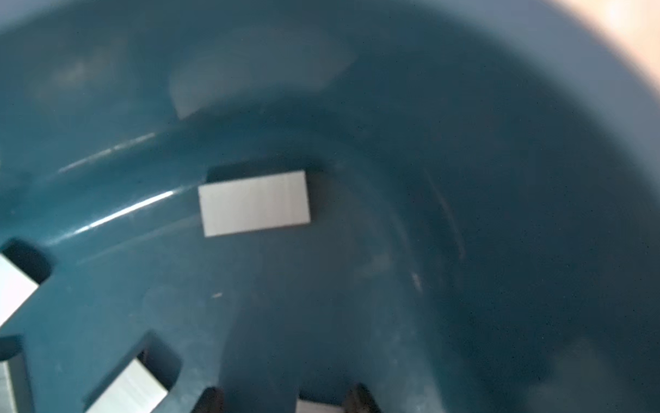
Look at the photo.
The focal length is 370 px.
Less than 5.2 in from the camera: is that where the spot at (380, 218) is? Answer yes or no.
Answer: Yes.
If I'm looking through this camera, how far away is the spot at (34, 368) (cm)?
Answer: 9.0 cm.
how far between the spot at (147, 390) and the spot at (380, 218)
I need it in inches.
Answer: 2.9 in.
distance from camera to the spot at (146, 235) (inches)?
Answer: 3.5 in.
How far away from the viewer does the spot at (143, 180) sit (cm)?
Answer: 8.8 cm.
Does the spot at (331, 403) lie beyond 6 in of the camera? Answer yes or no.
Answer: No.
